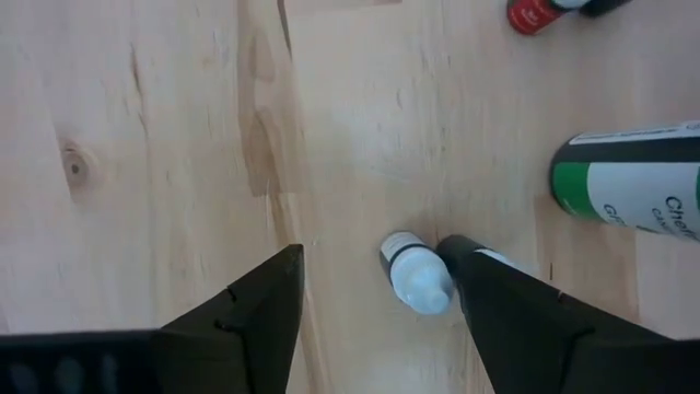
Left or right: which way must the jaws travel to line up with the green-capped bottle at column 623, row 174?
right
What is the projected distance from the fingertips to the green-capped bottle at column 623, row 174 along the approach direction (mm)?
6
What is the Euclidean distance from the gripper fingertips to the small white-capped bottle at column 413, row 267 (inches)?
0.4
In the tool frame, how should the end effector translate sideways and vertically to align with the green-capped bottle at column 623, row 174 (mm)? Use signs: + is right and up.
(72, 27)
